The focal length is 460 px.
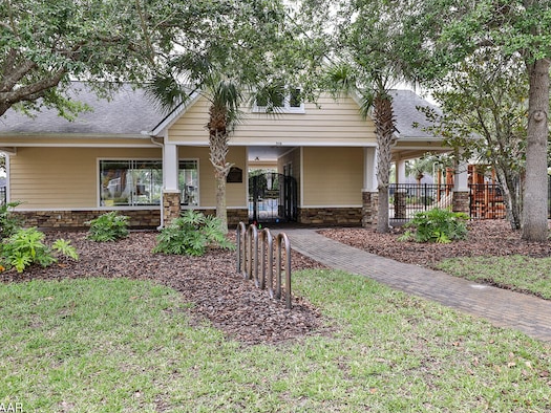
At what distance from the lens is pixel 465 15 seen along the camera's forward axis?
7.49 metres

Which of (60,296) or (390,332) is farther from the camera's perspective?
(60,296)

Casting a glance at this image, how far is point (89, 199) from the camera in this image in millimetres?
15233

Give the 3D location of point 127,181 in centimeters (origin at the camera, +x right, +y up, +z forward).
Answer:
(-506, 85, 1557)

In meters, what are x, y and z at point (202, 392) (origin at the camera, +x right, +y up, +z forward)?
(-0.52, -1.32, 3.24)

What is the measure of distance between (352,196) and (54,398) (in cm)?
1381

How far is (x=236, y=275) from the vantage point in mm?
7163

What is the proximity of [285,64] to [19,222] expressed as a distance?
8.18 m

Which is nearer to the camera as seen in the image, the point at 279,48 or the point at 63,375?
the point at 63,375

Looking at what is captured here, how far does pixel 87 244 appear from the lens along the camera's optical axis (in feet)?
35.2

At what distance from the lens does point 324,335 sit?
14.3 feet

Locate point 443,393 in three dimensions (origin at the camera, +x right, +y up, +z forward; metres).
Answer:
(1.17, -1.31, 3.18)

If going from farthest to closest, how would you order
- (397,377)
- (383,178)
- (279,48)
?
(383,178) → (279,48) → (397,377)

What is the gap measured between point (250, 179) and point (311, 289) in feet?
38.7

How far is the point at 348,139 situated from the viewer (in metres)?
14.0

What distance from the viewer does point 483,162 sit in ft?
45.3

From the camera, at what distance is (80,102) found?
14.3 meters

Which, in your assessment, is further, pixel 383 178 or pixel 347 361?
pixel 383 178

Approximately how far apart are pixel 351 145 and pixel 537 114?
529 cm

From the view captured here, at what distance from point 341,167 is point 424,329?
11951 millimetres

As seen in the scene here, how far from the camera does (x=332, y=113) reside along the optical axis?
1390cm

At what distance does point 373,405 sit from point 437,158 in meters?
11.8

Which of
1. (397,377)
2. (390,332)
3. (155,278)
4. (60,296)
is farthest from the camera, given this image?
(155,278)
